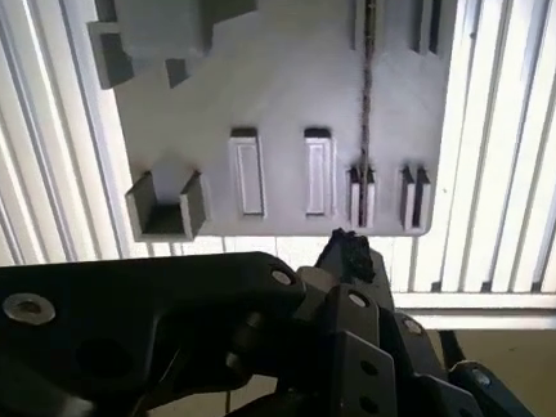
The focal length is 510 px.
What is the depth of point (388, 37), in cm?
29.7
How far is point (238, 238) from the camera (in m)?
0.373
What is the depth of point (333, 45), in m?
0.299
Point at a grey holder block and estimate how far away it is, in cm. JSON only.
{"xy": [165, 202], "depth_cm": 35.0}
